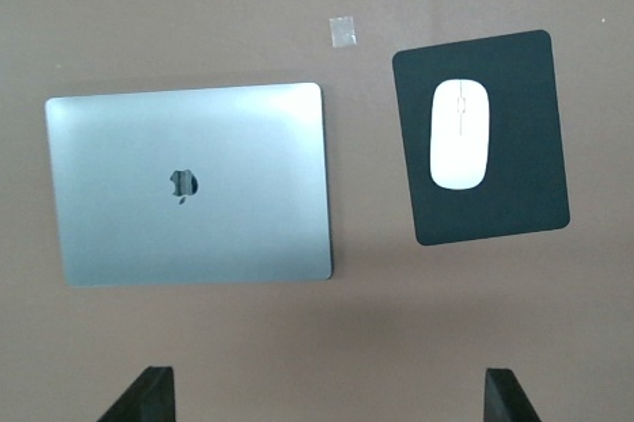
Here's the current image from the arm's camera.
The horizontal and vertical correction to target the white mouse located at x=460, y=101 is 110 mm right and 113 mm up.
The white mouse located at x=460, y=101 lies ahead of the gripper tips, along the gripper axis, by 394 mm.
